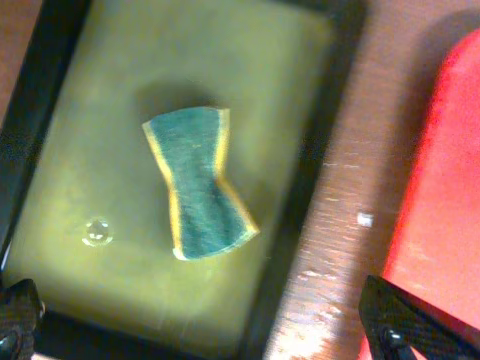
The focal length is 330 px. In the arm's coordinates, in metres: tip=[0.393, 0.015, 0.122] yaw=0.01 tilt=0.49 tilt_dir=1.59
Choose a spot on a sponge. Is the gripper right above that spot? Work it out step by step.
Sponge: at (214, 226)
Going straight down, the gripper lands at: (201, 242)
Offset right in the picture ≈ 0.008 m
Offset up in the picture ≈ 0.010 m
Picture right, in the arm's axes = (cos(yaw), sin(yaw)) = (cos(0.01), sin(0.01)) = (1.000, 0.010)
Picture up, in the arm's axes = (-sin(yaw), cos(yaw)) = (-0.010, 1.000)
Move = offset right × picture right + offset up × picture up = 0.008 × (1.000, 0.010) + 0.010 × (-0.010, 1.000) = (0.008, 0.010) m
Target = tip + move = (0.393, 0.015) + (0.008, 0.010) = (0.401, 0.025) m
Distance to move = √(0.008² + 0.010²) = 0.013 m
Lined up (within 0.02 m)? 0.013 < 0.02, so yes
